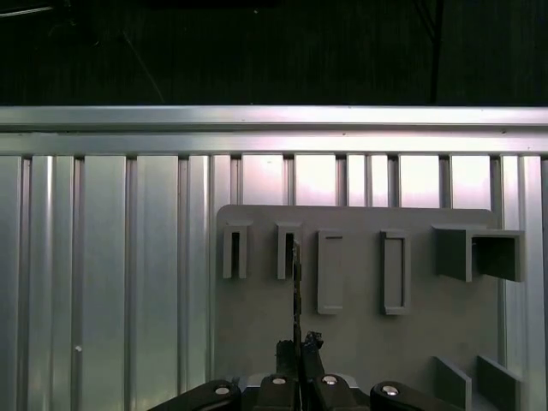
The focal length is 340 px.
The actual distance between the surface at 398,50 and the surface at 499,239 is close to 103.4 centimeters.
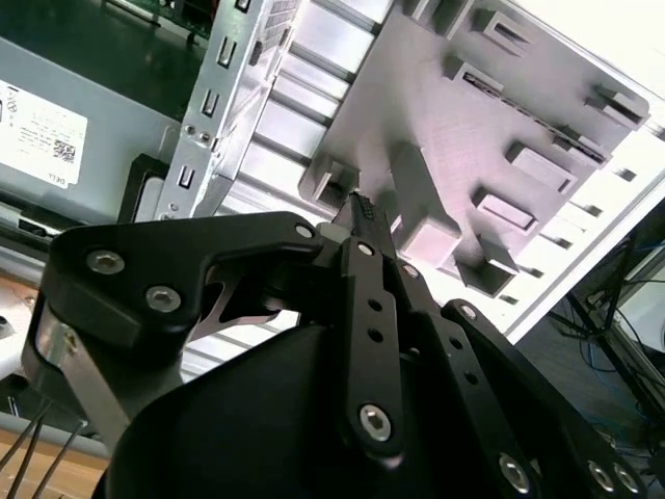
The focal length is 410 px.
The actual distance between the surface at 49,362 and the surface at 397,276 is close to 8.7 centimeters.
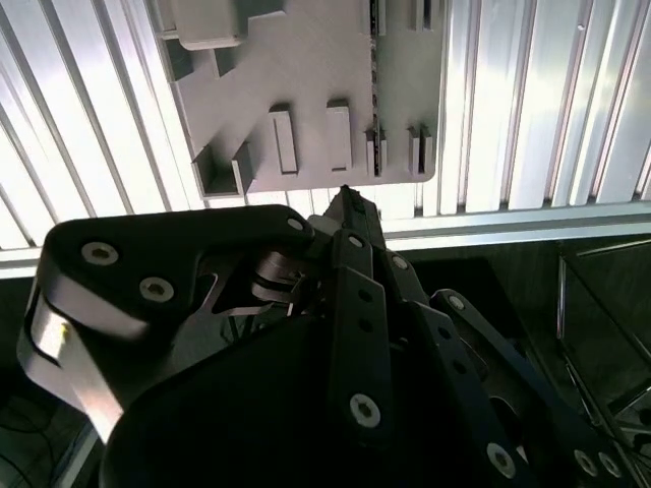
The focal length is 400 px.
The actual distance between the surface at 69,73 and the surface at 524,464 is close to 39.6 centimeters.
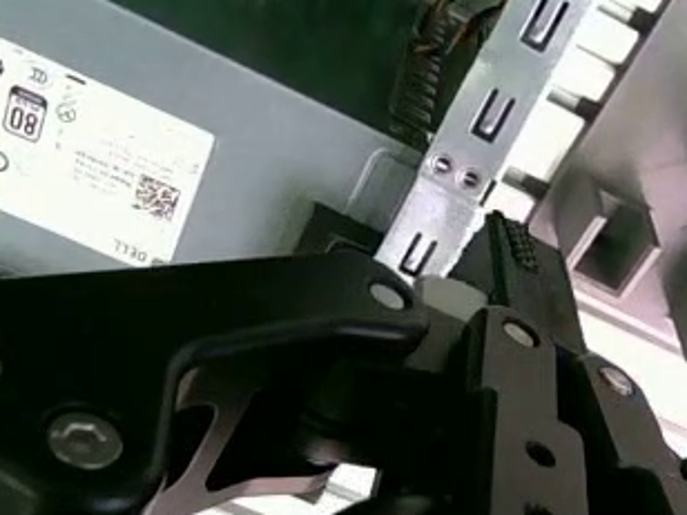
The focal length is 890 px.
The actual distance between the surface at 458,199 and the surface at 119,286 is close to 11.3 centimeters.
